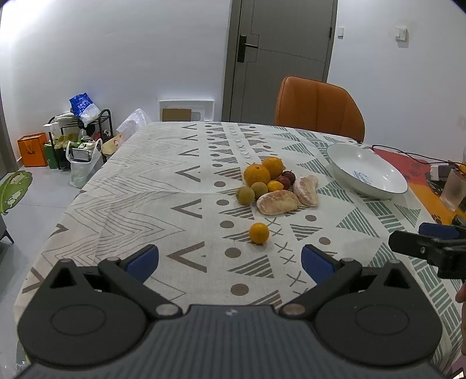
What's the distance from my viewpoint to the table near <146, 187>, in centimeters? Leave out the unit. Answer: 32.8
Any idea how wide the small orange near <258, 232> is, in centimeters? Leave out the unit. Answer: 2.6
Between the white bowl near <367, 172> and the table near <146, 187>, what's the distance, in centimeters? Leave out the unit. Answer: 47.7
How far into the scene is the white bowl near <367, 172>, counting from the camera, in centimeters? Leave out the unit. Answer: 44.3
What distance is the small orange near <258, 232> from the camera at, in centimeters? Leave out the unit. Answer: 25.2
